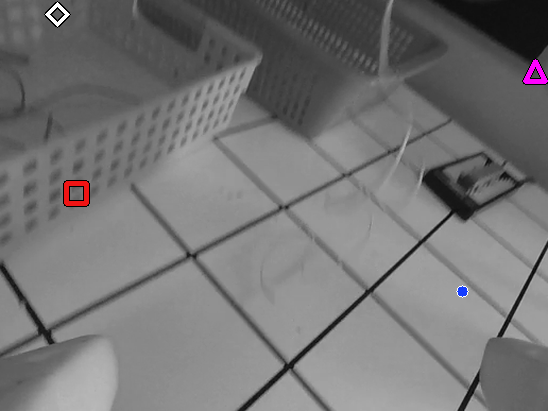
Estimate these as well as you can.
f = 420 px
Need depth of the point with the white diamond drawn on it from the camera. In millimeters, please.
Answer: 406 mm
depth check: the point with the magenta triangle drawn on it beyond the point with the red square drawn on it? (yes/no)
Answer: yes
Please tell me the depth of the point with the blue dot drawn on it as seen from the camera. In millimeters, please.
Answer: 367 mm
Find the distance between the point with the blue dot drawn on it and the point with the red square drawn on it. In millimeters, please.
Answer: 319 mm
